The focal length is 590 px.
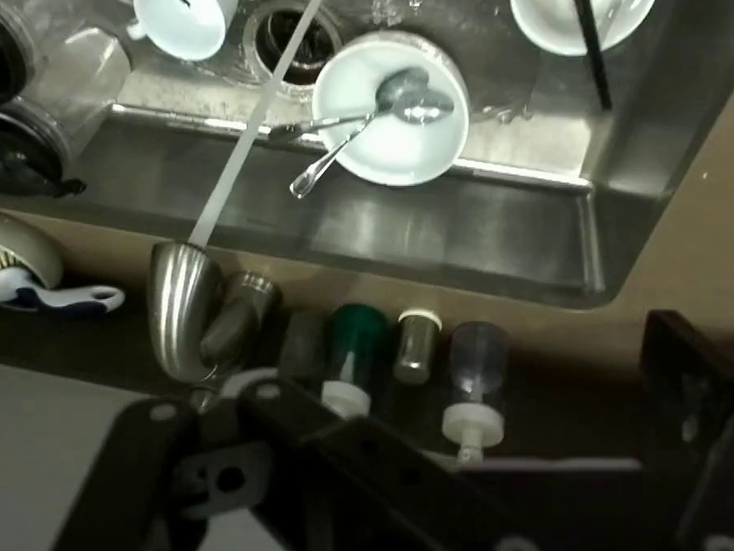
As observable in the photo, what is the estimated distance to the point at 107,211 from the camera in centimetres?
61.8

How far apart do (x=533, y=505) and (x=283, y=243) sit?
0.527 m

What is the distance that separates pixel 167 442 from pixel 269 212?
0.534 metres

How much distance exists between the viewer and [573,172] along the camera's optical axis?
619 millimetres

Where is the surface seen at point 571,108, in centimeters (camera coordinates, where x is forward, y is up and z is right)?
(56.6, 16.0, 19.5)

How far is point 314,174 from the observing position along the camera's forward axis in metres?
0.635

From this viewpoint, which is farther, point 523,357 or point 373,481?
point 523,357

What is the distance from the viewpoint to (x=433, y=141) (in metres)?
0.591

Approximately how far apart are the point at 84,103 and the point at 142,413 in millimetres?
574

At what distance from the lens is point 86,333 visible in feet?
2.327

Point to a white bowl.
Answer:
[390, 154]

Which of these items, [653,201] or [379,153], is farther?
[379,153]

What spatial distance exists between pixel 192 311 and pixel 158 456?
30.6cm

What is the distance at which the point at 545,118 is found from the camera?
58.1 cm

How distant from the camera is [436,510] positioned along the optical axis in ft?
0.251

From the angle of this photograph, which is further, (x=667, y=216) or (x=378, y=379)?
(x=378, y=379)

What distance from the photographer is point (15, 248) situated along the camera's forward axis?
0.611m

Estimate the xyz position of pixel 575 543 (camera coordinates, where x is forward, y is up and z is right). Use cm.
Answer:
(8.0, -3.6, 2.8)
